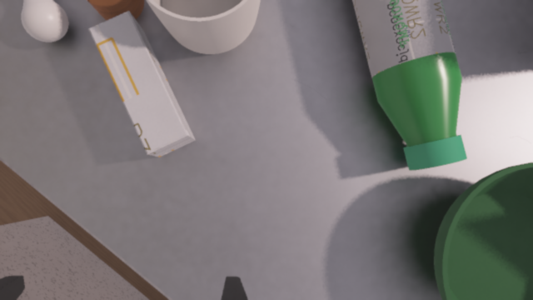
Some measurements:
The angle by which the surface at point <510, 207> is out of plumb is 90°.
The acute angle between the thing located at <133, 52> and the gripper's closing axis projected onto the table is 64°.
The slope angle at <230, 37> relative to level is 87°.
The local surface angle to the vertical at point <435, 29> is 73°.
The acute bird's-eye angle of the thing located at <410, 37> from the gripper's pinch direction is 77°.
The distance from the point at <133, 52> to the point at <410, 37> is 0.142 metres.
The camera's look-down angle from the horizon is 86°.
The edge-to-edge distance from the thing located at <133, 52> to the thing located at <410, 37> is 0.106 metres.
